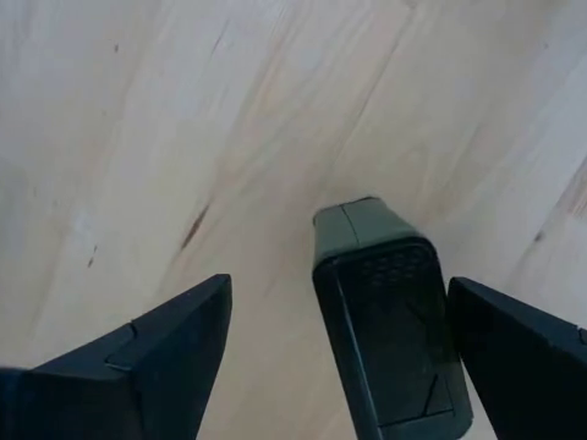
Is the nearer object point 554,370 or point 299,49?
point 554,370

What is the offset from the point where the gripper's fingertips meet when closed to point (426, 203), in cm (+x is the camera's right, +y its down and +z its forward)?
(4.6, -2.7, 6.4)

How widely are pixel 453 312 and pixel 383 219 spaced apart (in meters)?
0.036

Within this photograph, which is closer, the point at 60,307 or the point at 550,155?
the point at 550,155

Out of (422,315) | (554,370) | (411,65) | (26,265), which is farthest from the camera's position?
(26,265)

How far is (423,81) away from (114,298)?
171mm

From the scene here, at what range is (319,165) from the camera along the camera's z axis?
6.80 inches

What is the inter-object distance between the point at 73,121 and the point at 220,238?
8.2cm

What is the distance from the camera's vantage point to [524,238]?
0.568 feet

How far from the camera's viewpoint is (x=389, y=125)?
16.8cm

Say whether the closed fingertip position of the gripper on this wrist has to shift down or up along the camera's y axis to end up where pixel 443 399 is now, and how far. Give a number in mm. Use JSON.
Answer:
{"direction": "down", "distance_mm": 26}

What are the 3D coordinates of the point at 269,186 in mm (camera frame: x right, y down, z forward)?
(-10, -15, 175)

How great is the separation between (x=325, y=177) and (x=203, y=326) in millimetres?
104

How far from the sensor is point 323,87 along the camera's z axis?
16.7cm

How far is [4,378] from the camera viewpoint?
3.7 cm

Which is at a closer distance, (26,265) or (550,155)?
(550,155)

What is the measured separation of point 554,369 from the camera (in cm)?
6.5

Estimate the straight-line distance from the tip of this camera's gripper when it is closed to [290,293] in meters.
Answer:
0.077

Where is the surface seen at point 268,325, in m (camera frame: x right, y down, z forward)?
(-0.012, 0.050, 0.187)

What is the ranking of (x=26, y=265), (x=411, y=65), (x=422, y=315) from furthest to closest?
(x=26, y=265), (x=411, y=65), (x=422, y=315)

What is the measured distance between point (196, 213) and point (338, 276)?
100 mm

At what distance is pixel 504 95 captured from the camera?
0.536ft

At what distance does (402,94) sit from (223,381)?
0.516 feet

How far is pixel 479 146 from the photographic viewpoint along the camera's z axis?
0.167 meters

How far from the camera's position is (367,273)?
0.096 metres

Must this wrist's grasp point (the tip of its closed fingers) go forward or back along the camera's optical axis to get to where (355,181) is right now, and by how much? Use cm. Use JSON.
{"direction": "forward", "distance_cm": 6.4}

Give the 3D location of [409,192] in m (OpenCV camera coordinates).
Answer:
(0.051, -0.012, 0.172)
